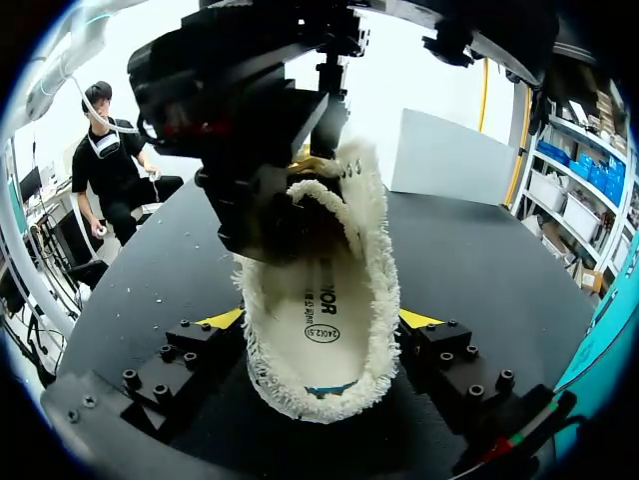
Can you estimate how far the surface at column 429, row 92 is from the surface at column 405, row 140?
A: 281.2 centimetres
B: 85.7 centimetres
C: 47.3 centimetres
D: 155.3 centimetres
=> D
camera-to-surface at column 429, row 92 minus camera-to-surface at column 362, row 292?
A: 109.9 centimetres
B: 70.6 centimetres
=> A
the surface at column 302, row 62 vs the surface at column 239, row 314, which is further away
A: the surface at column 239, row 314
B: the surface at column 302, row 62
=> B
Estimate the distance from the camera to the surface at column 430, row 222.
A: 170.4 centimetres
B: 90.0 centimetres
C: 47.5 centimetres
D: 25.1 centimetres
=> D
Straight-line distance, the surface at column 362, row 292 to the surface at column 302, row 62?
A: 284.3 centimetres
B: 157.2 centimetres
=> B
